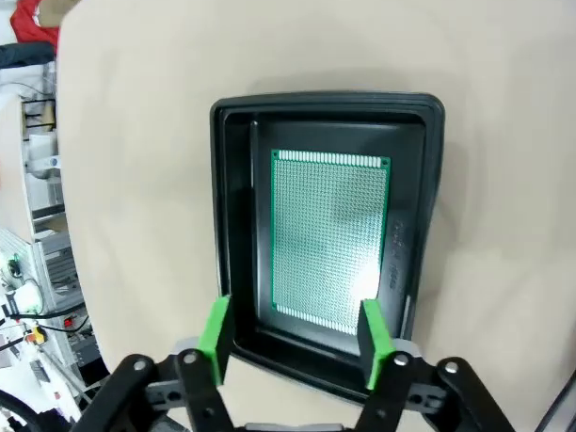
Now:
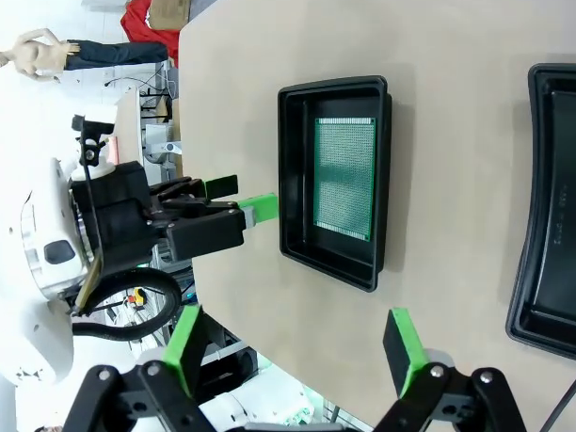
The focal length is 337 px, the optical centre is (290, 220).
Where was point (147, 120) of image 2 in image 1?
[32, 129]
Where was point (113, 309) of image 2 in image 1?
[15, 346]
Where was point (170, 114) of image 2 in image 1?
[55, 122]
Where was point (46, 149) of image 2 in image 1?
out of view
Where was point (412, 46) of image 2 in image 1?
[459, 48]
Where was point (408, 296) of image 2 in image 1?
hidden
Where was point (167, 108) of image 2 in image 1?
[52, 115]
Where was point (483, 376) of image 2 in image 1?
on the gripper
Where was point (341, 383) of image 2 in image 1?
out of view
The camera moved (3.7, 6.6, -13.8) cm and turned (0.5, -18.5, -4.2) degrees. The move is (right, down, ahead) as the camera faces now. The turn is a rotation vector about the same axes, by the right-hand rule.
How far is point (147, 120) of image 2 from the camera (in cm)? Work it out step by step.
In image 1: (32, 129)
Lens distortion: too large to triangulate
Depth ~ 287.6 cm
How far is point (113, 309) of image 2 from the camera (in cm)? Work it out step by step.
In image 1: (15, 346)
Lens distortion: too large to triangulate
Depth ~ 224.7 cm
